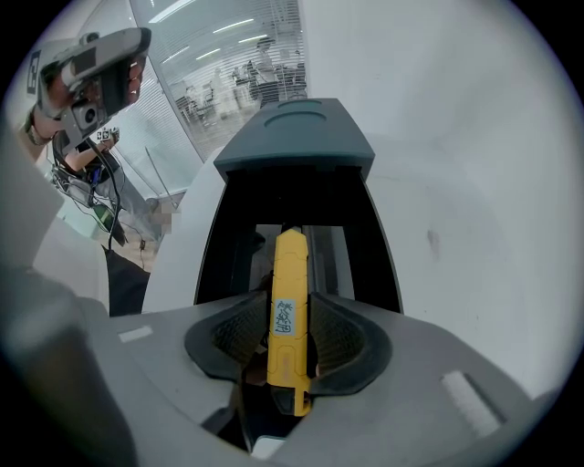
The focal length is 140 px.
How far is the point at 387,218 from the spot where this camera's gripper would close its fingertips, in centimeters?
15.4

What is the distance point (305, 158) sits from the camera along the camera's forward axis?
0.109 metres

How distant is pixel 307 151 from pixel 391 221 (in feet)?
0.445

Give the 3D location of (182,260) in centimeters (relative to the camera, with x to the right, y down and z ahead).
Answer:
(-15.5, 4.4, 16.2)

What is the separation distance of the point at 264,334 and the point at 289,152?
0.147 m

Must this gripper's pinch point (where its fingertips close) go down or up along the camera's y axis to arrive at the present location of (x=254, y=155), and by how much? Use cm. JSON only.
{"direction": "up", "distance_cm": 12.0}

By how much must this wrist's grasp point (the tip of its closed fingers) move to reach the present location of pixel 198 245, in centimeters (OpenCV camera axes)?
(-12.4, -3.0, 6.3)

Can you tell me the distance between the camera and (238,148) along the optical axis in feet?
0.409

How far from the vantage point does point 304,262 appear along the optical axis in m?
0.101

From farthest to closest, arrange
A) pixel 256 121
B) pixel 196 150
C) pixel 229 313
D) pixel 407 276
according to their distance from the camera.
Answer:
pixel 196 150
pixel 256 121
pixel 407 276
pixel 229 313

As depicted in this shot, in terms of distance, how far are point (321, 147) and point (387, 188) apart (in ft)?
0.452

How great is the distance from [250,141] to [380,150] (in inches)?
9.91

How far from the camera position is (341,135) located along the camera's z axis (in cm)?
11.7

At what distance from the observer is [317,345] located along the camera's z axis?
0.080m

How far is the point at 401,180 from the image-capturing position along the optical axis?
0.606ft

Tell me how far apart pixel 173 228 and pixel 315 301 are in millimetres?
248

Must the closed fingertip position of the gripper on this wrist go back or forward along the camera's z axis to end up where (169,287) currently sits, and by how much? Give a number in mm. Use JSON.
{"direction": "forward", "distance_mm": 38}

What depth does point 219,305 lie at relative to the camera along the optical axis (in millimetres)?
64

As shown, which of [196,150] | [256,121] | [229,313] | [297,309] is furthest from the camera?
[196,150]

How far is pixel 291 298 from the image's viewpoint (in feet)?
0.301

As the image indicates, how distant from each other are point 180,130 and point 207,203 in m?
1.633

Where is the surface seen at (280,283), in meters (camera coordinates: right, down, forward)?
(-0.008, 0.039, 0.095)

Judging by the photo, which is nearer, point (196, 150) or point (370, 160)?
point (370, 160)

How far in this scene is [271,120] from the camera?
0.152 meters

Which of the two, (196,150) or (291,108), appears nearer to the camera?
(291,108)

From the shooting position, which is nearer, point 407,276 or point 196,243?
point 407,276

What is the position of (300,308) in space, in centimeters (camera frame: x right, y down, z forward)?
(0.6, 5.6, 8.9)
